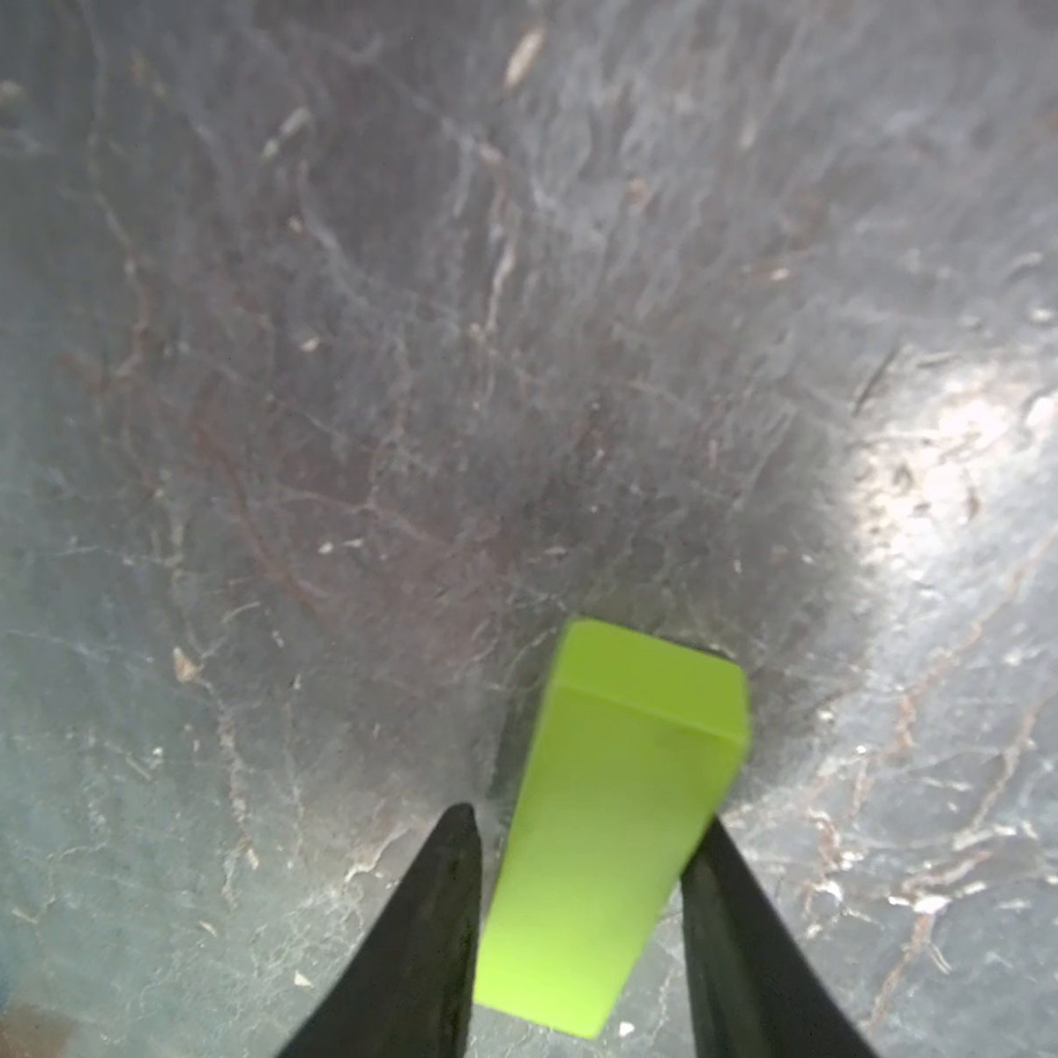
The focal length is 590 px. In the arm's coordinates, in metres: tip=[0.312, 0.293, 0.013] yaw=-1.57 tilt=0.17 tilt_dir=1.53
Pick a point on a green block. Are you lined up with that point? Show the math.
Green block: pixel (641, 740)
Going straight down, the gripper lands at: (587, 850)
Error right in the image ≈ 0.008 m
Error up in the image ≈ 0.031 m
Image right, in the arm's axes = (cos(yaw), sin(yaw)) = (cos(-1.57), sin(-1.57)) = (0.001, -1.000)
Image up, in the arm's axes = (-sin(yaw), cos(yaw)) = (1.000, 0.001)
Move = error right · image right + error up · image up = 0.008 · (0.001, -1.000) + 0.031 · (1.000, 0.001) = (0.031, -0.008) m
Target = tip + move = (0.312, 0.293) + (0.031, -0.008) = (0.343, 0.285) m
Distance to move = √(0.031² + (-0.008)²) = 0.032 m
Lined up (within 0.02 m)? 0.032 ≥ 0.02, so no
